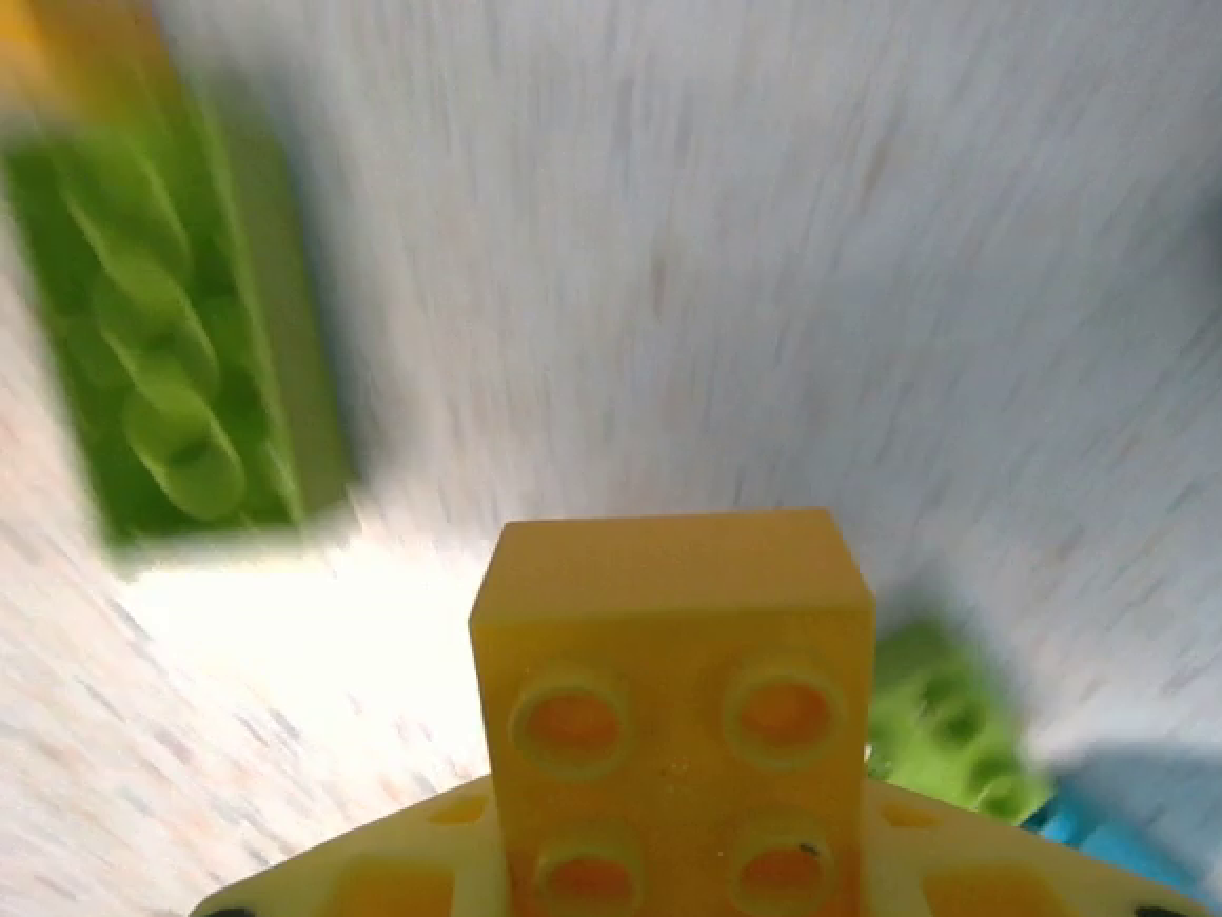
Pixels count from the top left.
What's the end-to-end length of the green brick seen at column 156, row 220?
5.8 cm
